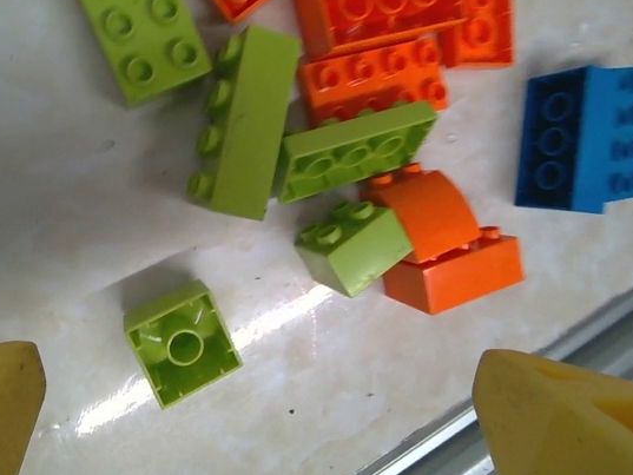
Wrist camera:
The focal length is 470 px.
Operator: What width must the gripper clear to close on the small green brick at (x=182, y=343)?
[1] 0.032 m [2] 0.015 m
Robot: [1] 0.032 m
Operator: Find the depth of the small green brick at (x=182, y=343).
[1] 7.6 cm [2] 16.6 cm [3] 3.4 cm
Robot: [2] 16.6 cm
